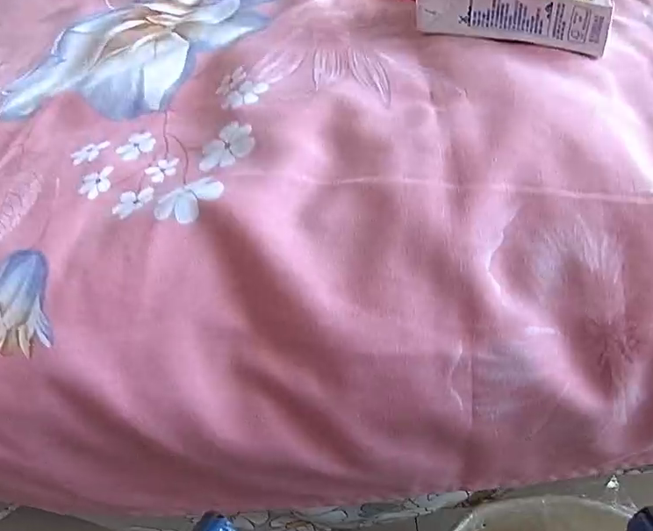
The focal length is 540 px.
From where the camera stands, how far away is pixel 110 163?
272 millimetres

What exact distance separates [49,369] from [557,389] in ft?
0.778

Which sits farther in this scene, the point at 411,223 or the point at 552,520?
the point at 552,520

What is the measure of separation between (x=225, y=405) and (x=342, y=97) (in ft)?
0.536

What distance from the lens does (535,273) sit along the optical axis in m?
0.224

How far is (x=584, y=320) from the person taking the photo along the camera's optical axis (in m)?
0.222

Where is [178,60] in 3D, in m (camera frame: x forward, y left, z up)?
(0.329, 0.101, 0.136)

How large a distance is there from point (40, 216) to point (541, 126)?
257 millimetres

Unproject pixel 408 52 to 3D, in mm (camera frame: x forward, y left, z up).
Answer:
(304, -43, 130)

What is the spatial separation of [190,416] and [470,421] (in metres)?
0.129

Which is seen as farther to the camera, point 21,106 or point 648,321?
point 21,106

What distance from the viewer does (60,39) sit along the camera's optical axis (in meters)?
0.403

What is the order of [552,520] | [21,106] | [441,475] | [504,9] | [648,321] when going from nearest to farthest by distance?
1. [648,321]
2. [441,475]
3. [504,9]
4. [21,106]
5. [552,520]

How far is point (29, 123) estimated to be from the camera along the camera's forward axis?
31.8 cm

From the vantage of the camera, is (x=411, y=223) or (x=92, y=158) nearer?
(x=411, y=223)

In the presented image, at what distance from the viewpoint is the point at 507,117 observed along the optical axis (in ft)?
0.830

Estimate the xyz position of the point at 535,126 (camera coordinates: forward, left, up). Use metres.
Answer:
(0.248, -0.100, 0.073)

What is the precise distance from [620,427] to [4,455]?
33.5 centimetres

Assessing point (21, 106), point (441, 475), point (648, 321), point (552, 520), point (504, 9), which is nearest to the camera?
point (648, 321)

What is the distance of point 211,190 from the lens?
24.5 centimetres

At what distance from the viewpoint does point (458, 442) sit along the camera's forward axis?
0.242 m

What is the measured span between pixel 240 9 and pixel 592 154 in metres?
0.271

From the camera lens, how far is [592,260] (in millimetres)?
222
